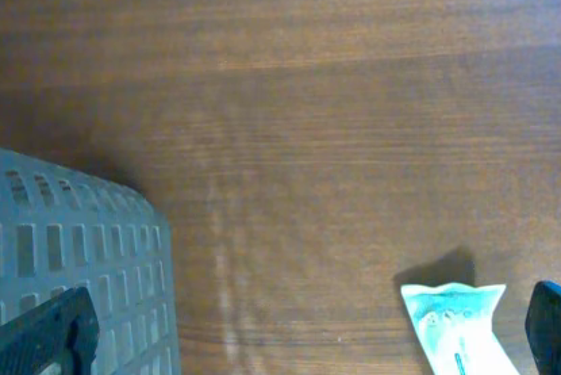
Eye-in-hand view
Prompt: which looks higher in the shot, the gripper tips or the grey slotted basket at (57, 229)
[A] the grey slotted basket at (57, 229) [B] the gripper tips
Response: [A]

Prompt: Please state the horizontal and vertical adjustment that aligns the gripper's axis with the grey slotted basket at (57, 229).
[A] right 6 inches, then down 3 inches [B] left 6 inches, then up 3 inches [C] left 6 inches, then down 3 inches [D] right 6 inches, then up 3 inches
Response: [C]

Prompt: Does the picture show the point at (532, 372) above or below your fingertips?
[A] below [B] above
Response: [A]

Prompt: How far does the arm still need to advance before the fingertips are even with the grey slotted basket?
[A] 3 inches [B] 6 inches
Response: [B]

